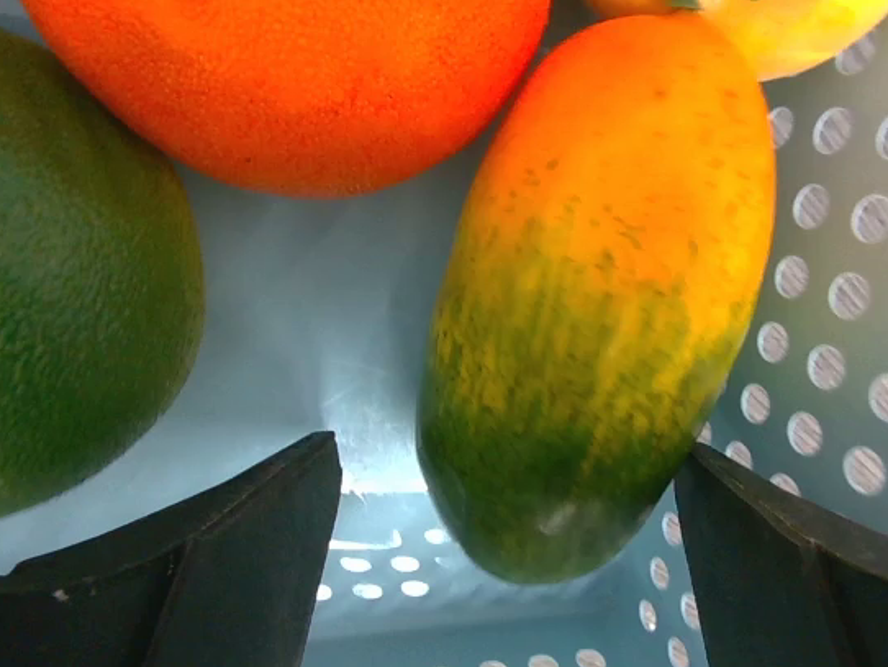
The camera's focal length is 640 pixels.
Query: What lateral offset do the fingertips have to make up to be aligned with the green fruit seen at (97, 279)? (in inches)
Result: 2.1 inches left
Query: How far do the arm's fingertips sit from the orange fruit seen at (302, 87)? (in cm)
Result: 9.2 centimetres
